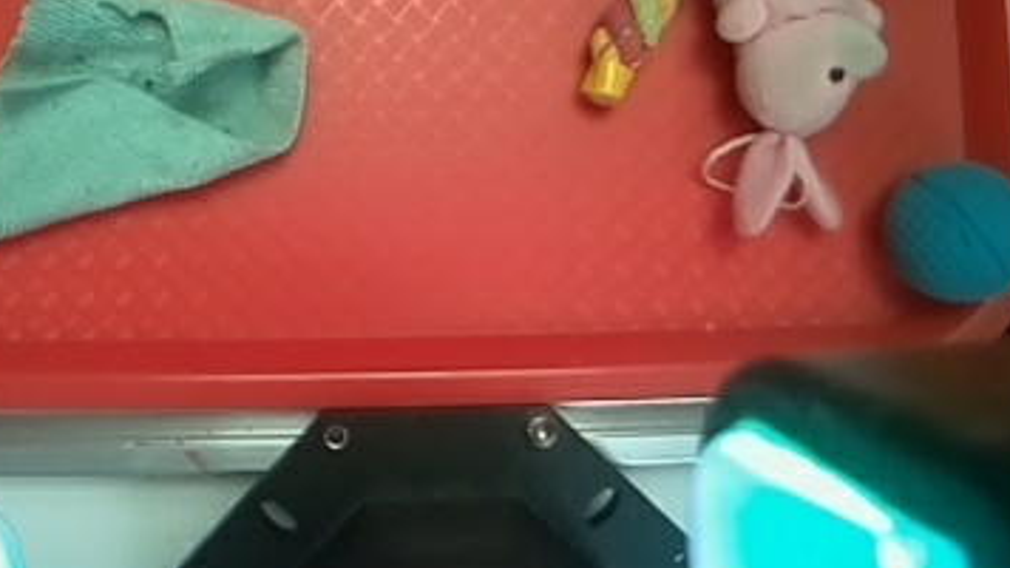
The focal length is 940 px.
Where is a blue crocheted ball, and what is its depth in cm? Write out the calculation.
Location: (957, 228)
Opposite edges: (961, 163), (961, 305)
Size in the image = 305 - 163 = 142 px
True size ≈ 4.4 cm
Distance from the camera = focal length × true size / size in the image = 940 × 4.4 / 142 = 29.1 cm
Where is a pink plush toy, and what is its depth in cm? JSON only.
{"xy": [792, 29], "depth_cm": 27.1}
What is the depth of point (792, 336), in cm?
28.9
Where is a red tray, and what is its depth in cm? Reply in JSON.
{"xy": [358, 330], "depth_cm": 29.1}
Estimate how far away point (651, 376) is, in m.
0.280
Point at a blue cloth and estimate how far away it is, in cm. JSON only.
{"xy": [129, 100], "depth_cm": 28.1}
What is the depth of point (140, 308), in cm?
29.0
